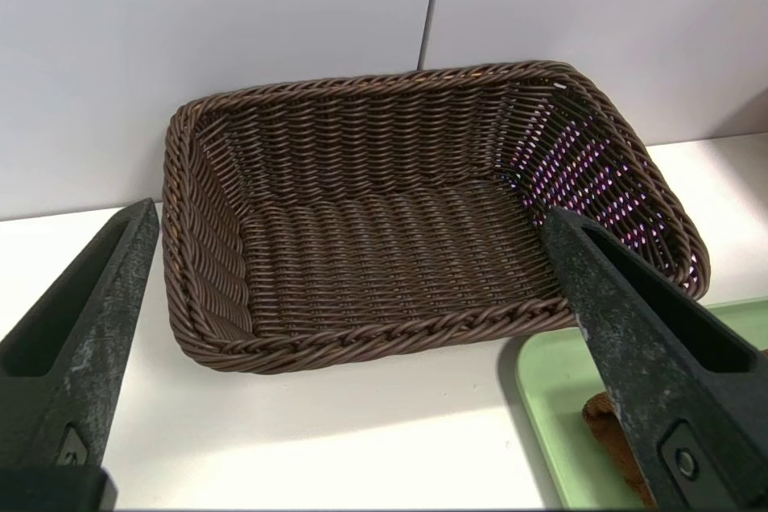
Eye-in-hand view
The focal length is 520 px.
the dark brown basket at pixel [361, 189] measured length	29 centimeters
